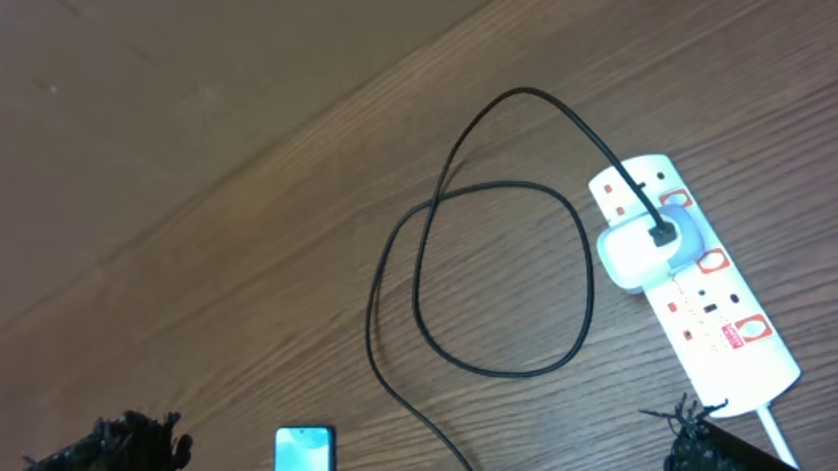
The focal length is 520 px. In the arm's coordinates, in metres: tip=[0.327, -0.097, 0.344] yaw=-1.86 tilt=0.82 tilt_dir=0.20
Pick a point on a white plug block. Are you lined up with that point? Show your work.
White plug block: at (727, 344)
Going straight down, the gripper lands at: (632, 410)
Error right in the image ≈ 0.070 m
Error up in the image ≈ 0.046 m
Image right, in the arm's axes = (cos(yaw), sin(yaw)) = (cos(-1.86), sin(-1.86)) = (-0.285, -0.958)
Image up, in the arm's axes = (-sin(yaw), cos(yaw)) = (0.958, -0.285)
Move = error right × image right + error up × image up = 0.070 × (-0.285, -0.958) + 0.046 × (0.958, -0.285) = (0.024, -0.080) m
Goal = tip + move = (0.327, -0.097) + (0.024, -0.080) = (0.351, -0.177) m
Distance to move = √(0.024² + (-0.080)²) = 0.084 m
Lined up (within 0.02 m)? 0.084 ≥ 0.02, so no
